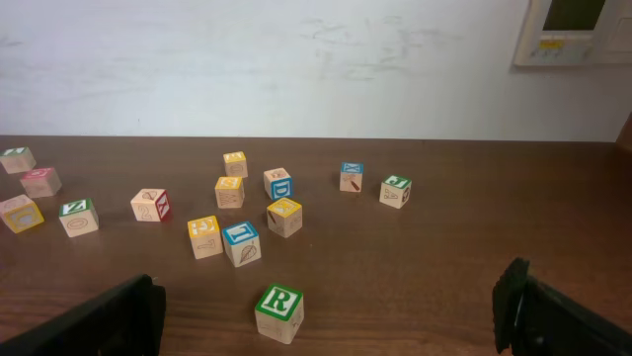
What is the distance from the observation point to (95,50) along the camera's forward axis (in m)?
0.552

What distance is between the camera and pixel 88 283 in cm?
31.3

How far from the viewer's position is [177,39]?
540 mm

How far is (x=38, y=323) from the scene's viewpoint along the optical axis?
10.81 inches

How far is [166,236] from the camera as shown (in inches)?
14.70

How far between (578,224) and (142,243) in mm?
524

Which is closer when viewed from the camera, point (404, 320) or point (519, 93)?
point (404, 320)

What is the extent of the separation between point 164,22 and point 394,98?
1.361 feet

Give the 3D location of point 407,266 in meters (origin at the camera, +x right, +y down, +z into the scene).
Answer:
(0.098, 0.093, 0.333)

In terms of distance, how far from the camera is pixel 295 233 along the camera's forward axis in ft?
1.241

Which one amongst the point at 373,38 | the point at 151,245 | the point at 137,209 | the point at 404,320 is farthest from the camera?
the point at 373,38

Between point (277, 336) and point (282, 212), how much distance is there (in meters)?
0.139

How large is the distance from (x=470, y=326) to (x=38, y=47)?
75.9 centimetres

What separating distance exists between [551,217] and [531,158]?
0.185m

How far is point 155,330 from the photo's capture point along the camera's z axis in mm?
89

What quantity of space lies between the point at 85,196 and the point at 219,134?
25.0 cm

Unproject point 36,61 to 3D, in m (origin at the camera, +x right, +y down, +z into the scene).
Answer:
(-0.490, -0.204, 0.562)

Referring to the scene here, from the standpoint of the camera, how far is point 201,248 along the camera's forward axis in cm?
33.8

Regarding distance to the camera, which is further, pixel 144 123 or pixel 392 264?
pixel 144 123

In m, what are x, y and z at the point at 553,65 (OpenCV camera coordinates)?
(0.420, -0.194, 0.554)

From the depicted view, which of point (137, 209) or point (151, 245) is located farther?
point (137, 209)

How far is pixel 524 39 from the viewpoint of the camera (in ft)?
1.731

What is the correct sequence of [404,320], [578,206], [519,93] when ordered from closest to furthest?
[404,320] < [578,206] < [519,93]
